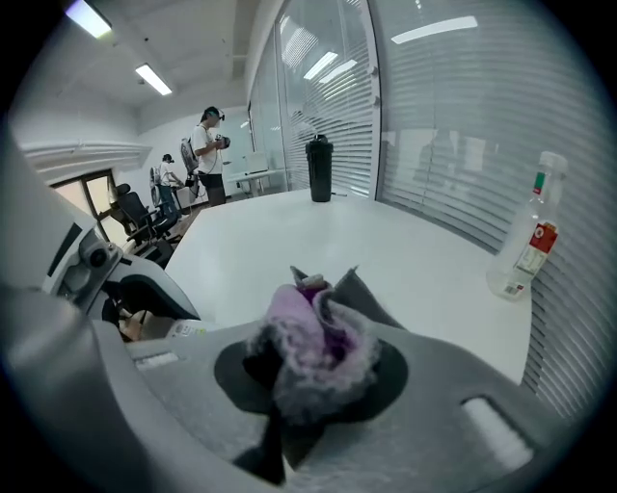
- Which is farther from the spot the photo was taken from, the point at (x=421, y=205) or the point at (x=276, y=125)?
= point at (x=276, y=125)
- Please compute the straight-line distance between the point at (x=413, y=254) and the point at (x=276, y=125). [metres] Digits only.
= 1.564
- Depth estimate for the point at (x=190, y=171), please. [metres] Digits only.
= 1.315
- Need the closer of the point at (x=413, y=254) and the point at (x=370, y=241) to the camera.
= point at (x=413, y=254)
